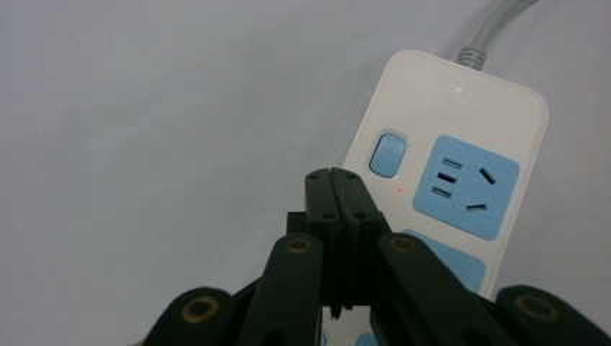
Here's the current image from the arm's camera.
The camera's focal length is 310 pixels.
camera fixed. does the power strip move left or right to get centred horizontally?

left

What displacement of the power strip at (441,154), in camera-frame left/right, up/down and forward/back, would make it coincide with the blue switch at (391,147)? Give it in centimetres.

2.0 left, then 0.3 up, then 0.3 forward

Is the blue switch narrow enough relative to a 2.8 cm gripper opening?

yes

